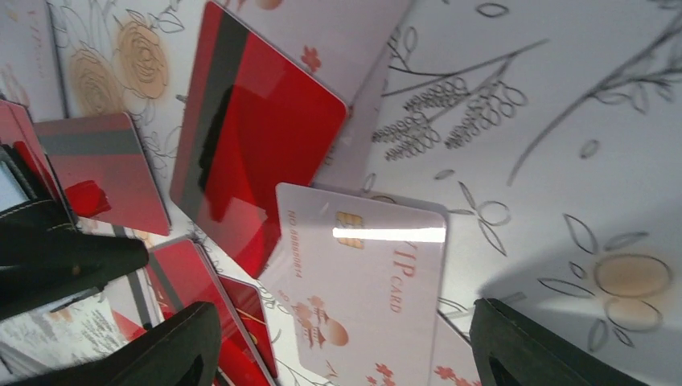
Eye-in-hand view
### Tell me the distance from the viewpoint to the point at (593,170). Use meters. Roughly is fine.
0.07 m

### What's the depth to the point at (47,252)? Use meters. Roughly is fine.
0.11 m

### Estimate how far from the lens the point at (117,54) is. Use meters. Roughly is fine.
0.13 m

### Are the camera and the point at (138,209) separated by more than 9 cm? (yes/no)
yes

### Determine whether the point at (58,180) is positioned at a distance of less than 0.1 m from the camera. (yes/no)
no

